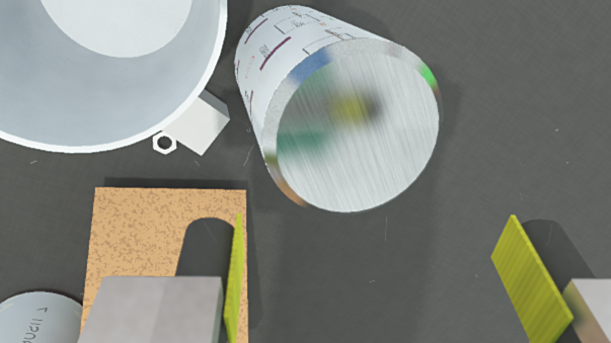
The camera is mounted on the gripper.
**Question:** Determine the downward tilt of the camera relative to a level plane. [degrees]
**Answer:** 61

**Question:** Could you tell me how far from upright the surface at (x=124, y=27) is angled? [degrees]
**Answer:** 90

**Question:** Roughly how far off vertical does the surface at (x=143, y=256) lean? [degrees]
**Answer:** 45

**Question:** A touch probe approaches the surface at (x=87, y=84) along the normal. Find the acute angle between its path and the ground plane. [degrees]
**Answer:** 6

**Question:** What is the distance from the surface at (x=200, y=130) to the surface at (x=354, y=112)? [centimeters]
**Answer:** 12

